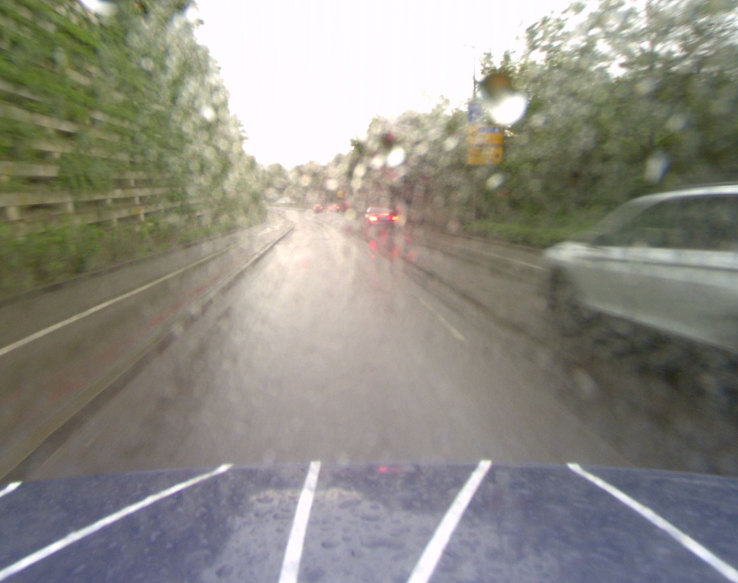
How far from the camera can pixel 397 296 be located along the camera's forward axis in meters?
9.01

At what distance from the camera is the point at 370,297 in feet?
29.4

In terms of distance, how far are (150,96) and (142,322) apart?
59.8 ft

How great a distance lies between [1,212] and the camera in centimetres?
850

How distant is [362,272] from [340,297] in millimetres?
3345

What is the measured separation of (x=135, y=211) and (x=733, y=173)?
15.3 m

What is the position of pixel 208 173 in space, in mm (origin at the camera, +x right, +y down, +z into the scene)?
(-8550, -6199, 25158)

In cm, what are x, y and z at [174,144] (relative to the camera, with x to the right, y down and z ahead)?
(-892, -664, 2137)

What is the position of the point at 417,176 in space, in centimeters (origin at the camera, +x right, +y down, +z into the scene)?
(289, -733, 3147)

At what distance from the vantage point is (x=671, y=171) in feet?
34.2

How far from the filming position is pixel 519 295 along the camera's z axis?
9.01m

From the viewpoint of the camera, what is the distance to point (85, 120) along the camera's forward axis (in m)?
12.5

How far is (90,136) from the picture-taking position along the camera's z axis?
12559 mm

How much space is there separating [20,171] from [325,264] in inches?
295

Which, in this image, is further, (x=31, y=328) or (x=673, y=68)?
(x=673, y=68)

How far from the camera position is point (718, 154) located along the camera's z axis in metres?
10.5

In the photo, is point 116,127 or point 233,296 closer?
point 233,296

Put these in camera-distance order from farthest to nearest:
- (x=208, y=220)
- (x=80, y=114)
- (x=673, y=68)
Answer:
(x=208, y=220) > (x=80, y=114) > (x=673, y=68)

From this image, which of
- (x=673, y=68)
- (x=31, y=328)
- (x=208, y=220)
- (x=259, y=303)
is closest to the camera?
(x=31, y=328)

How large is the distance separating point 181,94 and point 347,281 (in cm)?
2043

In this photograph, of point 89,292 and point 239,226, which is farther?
point 239,226

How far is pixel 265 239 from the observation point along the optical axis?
70.7ft

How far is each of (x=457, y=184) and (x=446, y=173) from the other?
2.53m
